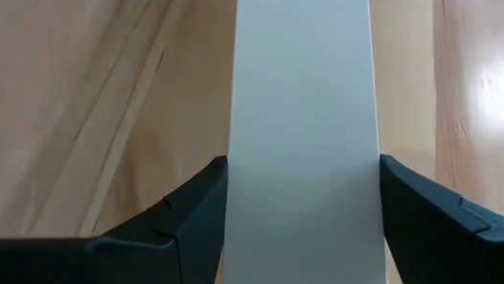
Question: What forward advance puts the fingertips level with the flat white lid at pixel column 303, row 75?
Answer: 0.8 cm

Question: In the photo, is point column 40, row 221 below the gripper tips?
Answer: Yes

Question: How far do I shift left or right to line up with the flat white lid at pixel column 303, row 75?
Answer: Left 0.4 cm

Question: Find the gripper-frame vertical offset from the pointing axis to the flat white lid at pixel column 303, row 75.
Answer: Up 3.4 cm

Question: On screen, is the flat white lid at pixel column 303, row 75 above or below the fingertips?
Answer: Above

